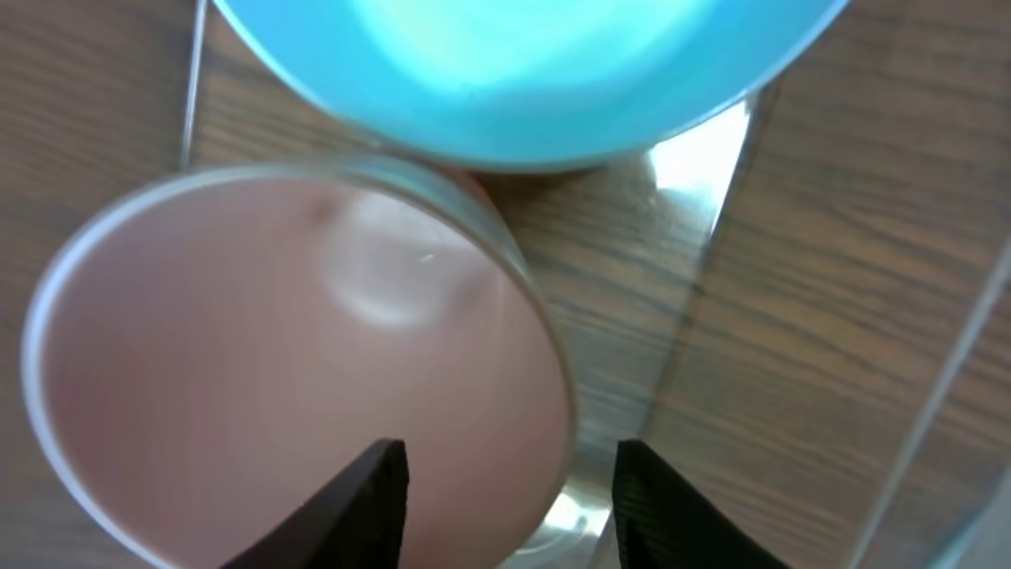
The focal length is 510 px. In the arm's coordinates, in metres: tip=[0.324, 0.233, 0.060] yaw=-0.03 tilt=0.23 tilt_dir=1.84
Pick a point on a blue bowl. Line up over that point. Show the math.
Blue bowl: pixel (683, 95)
Where the gripper would land: (516, 346)
Offset right in the image ≈ 0.033 m
Offset up in the image ≈ 0.068 m
Image right, in the arm's axes = (cos(yaw), sin(yaw)) = (cos(-0.03), sin(-0.03)) = (1.000, -0.030)
Image up, in the arm's axes = (-sin(yaw), cos(yaw)) = (0.030, 1.000)
Move = offset right * image right + offset up * image up = 0.033 * (1.000, -0.030) + 0.068 * (0.030, 1.000) = (0.035, 0.067) m
New position = tip + move = (0.324, 0.233) + (0.035, 0.067) = (0.359, 0.300) m
Length of the move = sqrt(0.035^2 + 0.067^2) = 0.076 m
Lined up before the move (within 0.02 m)? 0.076 >= 0.02, so no
